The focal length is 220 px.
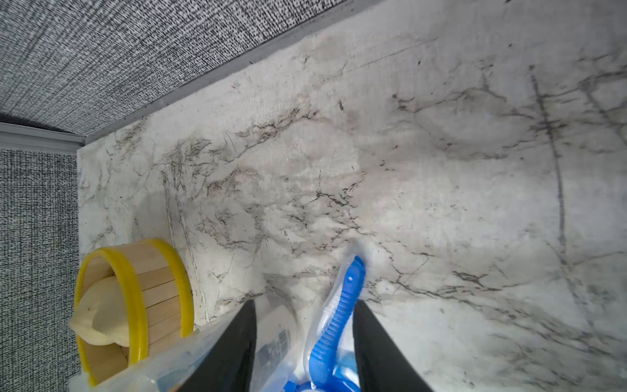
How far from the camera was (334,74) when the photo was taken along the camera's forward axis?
19.4 centimetres

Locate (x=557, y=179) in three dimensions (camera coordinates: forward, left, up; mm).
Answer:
(125, -144, 6)

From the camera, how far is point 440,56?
15.6 cm

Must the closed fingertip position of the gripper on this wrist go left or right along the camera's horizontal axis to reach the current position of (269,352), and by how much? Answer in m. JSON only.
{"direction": "left", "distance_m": 0.027}

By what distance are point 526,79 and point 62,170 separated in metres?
0.790

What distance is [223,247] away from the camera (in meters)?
0.258

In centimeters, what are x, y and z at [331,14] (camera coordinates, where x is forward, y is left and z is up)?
(18.5, -2.2, 13.8)

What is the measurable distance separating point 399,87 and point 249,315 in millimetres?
174

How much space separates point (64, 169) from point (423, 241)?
74.0 cm

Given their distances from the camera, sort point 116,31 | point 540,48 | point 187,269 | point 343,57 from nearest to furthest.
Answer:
point 540,48 < point 343,57 < point 116,31 < point 187,269

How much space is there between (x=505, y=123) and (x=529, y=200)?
0.151 ft

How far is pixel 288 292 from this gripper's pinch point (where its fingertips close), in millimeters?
124

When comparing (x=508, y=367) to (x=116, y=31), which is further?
(x=116, y=31)

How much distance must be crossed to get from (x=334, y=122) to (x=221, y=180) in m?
0.150

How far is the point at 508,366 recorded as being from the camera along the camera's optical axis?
13.3 cm

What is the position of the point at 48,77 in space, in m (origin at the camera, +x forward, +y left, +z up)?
(0.305, 0.359, 0.146)

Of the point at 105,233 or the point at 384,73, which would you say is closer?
the point at 384,73

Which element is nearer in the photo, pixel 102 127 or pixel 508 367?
pixel 508 367

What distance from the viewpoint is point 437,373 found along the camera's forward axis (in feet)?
0.493

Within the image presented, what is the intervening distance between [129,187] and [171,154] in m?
0.118

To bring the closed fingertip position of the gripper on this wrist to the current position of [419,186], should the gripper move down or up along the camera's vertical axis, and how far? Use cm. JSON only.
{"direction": "up", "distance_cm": 5.3}

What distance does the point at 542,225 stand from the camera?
0.128m

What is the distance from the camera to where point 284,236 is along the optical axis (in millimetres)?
215

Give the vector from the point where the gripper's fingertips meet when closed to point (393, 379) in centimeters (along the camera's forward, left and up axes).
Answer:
(-3.7, -2.3, 0.4)

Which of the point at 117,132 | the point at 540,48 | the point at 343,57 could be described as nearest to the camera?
the point at 540,48

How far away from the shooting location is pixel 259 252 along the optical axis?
0.756 feet

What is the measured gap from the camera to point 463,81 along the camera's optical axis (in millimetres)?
149
